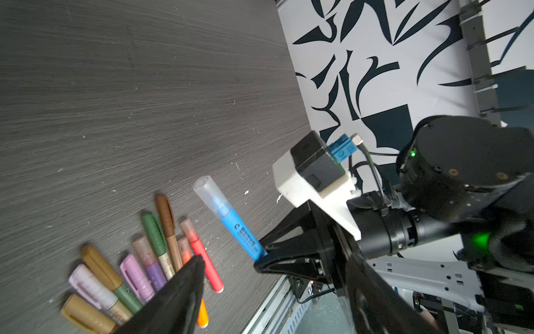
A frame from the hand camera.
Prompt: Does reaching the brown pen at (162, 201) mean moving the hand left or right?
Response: left

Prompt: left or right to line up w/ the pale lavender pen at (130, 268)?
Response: left

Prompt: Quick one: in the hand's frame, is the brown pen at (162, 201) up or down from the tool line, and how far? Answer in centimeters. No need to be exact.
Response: 8 down

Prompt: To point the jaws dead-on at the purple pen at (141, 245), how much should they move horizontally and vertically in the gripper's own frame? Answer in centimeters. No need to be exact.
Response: 17 to the left, 12 down

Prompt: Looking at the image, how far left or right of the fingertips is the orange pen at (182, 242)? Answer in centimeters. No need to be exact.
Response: 14 to the left

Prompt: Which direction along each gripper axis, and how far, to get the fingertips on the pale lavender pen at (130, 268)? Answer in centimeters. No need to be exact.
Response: 18 to the left, 13 down, 9 forward

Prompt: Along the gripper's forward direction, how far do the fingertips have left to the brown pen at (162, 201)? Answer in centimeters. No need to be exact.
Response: 16

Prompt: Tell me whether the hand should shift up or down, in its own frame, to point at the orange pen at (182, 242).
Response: down

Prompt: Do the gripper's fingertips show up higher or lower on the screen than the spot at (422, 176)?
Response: lower

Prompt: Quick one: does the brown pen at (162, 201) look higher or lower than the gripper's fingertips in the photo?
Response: higher

